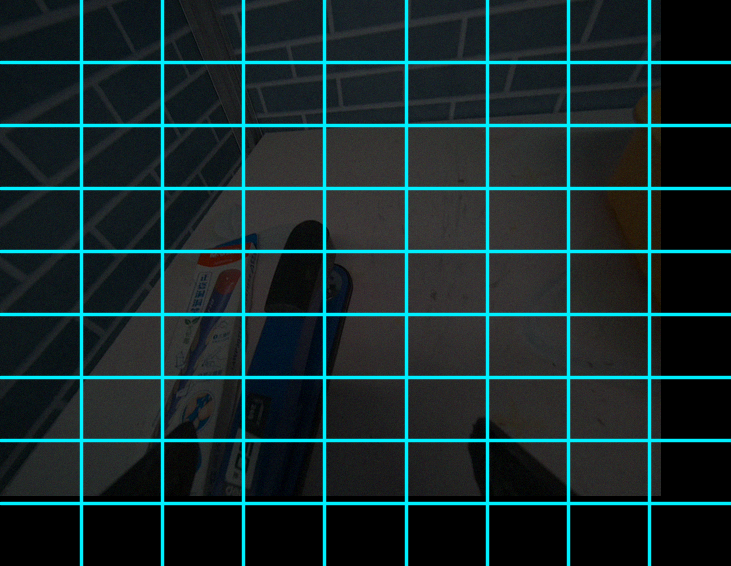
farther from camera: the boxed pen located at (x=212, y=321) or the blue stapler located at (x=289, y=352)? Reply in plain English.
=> The boxed pen lies farther out.
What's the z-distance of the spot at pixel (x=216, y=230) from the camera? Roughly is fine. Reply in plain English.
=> The spot at pixel (x=216, y=230) sits about 29 cm away.
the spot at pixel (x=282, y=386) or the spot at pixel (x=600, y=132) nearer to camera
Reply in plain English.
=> The spot at pixel (x=282, y=386) is in front.
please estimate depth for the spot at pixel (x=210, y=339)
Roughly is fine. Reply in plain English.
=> The camera is 20 cm from the spot at pixel (x=210, y=339).
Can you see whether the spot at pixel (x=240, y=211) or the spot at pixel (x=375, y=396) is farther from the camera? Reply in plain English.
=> Farther: the spot at pixel (x=240, y=211)
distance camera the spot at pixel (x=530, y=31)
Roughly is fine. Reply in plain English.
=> Roughly 32 cm.
